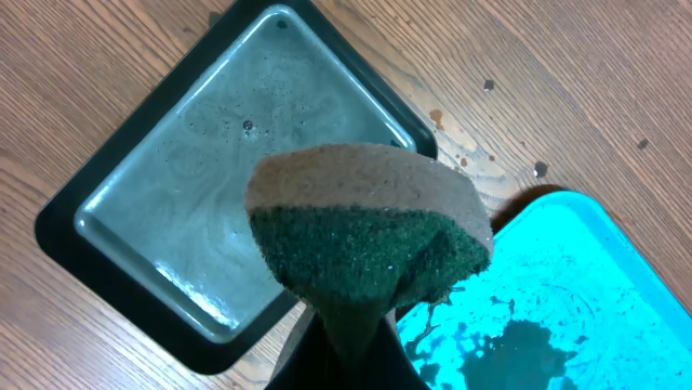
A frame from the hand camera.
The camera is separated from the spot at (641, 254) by 33 centimetres.
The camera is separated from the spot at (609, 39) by 30 centimetres.
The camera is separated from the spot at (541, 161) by 31 centimetres.
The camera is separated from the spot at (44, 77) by 28 centimetres.
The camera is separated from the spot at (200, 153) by 29 centimetres.
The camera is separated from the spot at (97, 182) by 28 centimetres.
